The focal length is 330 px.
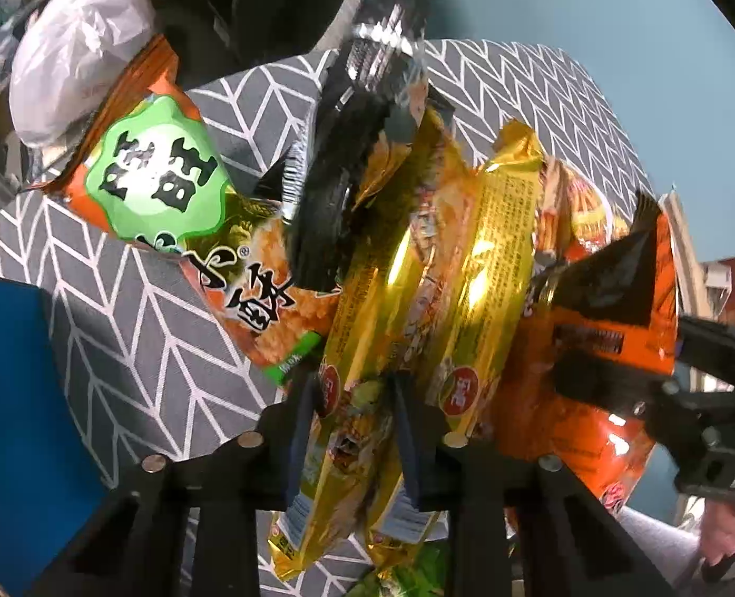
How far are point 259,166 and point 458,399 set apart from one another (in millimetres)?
152

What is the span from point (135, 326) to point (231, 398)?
2.53 inches

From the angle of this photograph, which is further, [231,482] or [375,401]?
[375,401]

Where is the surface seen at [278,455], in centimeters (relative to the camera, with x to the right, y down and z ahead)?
(-2.2, 4.0, 7.3)

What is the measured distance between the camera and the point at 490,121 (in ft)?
0.700

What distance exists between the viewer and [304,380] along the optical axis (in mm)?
104

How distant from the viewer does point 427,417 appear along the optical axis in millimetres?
89

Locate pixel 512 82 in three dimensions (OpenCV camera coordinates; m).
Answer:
(0.138, -0.198, 0.229)

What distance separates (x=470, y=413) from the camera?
110 millimetres

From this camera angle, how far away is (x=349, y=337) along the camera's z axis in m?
0.100

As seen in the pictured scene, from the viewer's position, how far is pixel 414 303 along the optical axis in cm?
10.1

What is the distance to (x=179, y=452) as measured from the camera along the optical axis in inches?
5.41

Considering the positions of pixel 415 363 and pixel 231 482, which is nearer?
pixel 231 482

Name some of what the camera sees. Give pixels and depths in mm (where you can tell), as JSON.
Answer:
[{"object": "white plastic bag", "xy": [72, 71]}, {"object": "gold snack packet", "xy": [378, 320], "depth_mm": 95}, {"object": "black packet", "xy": [351, 151]}, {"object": "green label", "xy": [162, 177]}]

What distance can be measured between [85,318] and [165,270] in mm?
58

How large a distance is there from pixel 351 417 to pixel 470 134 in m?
0.205

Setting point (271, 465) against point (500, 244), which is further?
point (500, 244)

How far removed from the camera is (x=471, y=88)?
0.212 meters
